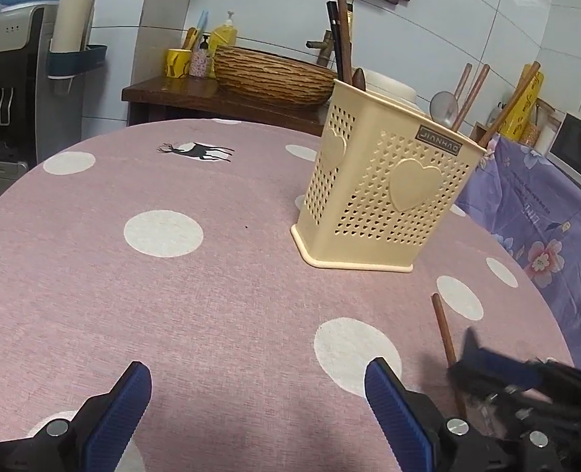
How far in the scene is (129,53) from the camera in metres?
0.700

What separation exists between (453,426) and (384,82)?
804 millimetres

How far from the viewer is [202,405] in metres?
0.148

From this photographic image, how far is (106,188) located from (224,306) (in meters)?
0.194

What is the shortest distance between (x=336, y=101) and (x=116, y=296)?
22.2 centimetres

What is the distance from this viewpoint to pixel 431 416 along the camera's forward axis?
7.4 cm

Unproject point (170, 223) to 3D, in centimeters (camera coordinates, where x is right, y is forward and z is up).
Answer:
(-10.7, 27.1, 1.3)

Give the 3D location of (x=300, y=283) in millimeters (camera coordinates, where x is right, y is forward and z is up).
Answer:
(8, 257, -39)

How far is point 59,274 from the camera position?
0.185 meters

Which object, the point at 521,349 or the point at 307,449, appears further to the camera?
the point at 521,349

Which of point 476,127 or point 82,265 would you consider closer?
point 82,265

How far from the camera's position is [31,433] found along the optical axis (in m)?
0.095

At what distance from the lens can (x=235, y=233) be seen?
28.7 centimetres

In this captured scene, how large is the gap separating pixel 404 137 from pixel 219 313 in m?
0.184

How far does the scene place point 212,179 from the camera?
362mm

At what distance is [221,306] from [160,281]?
4.9 cm

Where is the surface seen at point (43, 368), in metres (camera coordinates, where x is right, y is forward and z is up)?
(-0.140, 0.127, -0.071)

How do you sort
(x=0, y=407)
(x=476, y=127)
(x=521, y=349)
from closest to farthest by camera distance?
1. (x=0, y=407)
2. (x=521, y=349)
3. (x=476, y=127)

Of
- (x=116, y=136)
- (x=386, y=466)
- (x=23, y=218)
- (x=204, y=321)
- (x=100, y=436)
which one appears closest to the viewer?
(x=100, y=436)

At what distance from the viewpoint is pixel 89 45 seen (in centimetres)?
63.4

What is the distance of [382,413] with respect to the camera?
0.092 meters

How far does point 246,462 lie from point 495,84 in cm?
158.1

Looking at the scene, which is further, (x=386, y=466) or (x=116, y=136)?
(x=116, y=136)
